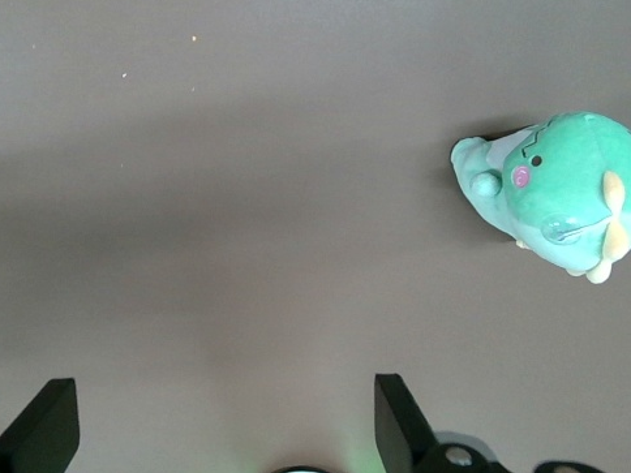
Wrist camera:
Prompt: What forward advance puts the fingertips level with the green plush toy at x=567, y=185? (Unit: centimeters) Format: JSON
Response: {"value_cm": 20.1}

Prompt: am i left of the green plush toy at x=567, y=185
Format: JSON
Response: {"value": true}

